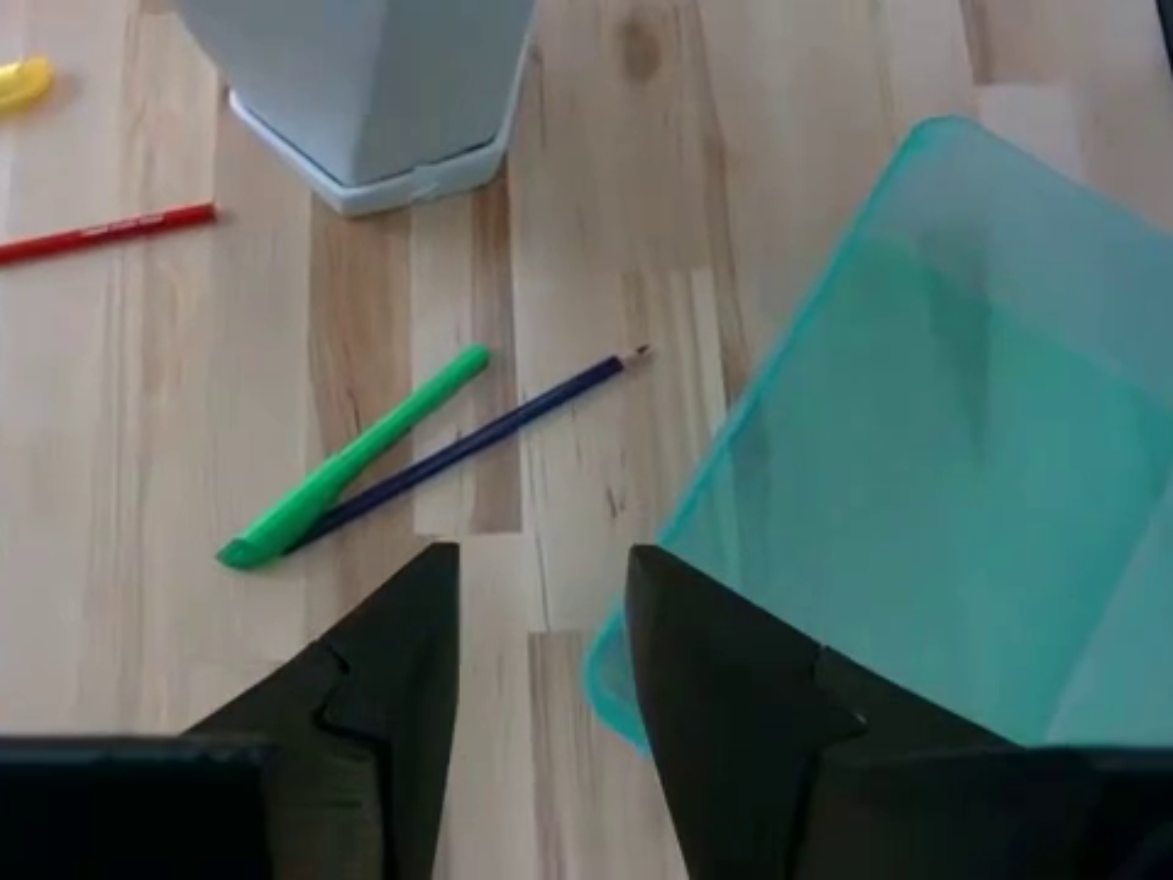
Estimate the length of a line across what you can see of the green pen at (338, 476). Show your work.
True span ≈ 13.4 cm
Edges: (234, 565), (488, 351)
Apparent span = √((488 − 234)² + (565 − 351)²) = 332 px
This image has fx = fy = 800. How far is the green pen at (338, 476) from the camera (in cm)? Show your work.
Depth = focal length × true span ÷ apparent span = 800 × 13.4 ÷ 332 = 32.3 cm
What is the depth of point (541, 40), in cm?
36.9
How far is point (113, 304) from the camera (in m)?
0.339
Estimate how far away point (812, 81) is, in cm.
36.7
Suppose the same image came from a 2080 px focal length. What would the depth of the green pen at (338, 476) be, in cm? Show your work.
Depth = focal length × true span ÷ apparent span = 2080 × 13.4 ÷ 332 = 84.0 cm
